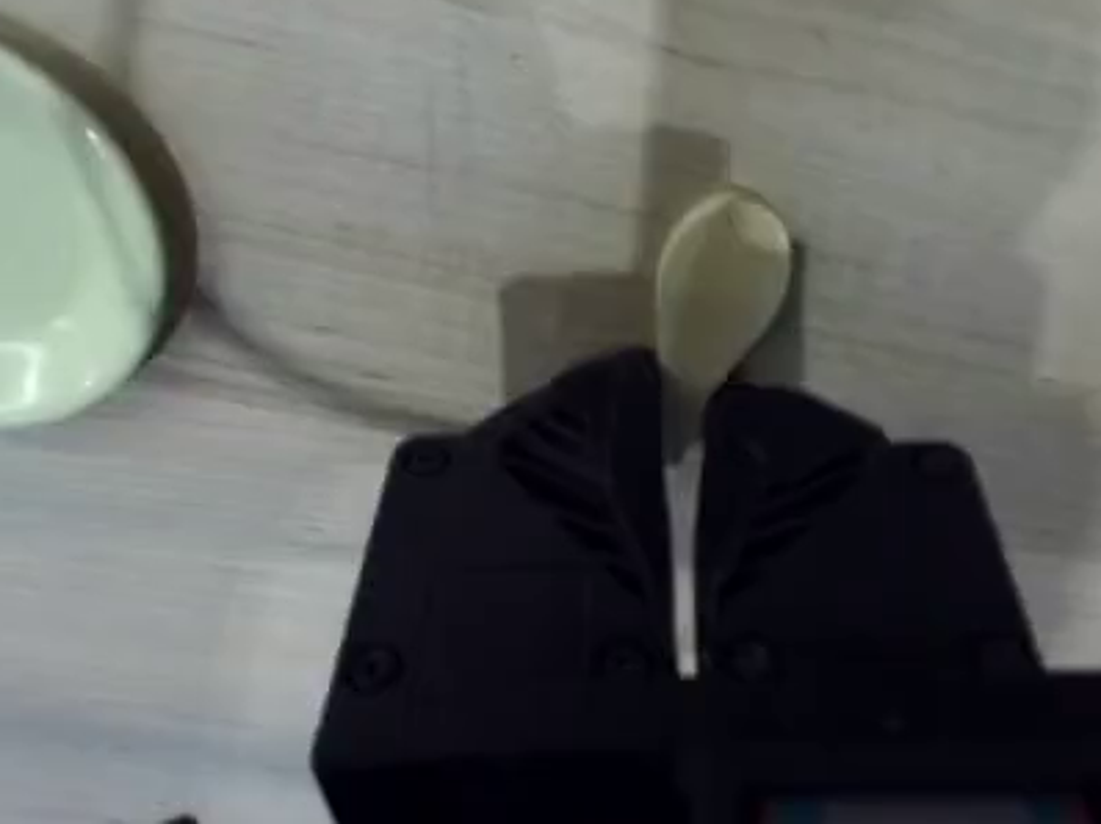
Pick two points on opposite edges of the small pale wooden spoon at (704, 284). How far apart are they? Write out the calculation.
Real size ≈ 2.5 cm
Edge pixels: (664, 247), (759, 336)
Apparent size = √((759 − 664)² + (336 − 247)²) = 130 px
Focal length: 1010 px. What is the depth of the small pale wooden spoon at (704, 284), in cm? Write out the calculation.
Depth = focal length × real size / apparent size = 1010 × 2.5 / 130 = 19.4 cm
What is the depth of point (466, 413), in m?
0.210
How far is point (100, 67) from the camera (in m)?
0.176
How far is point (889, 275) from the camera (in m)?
0.199
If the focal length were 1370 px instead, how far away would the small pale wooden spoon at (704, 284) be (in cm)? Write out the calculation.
Depth = focal length × real size / apparent size = 1370 × 2.5 / 130 = 26.3 cm
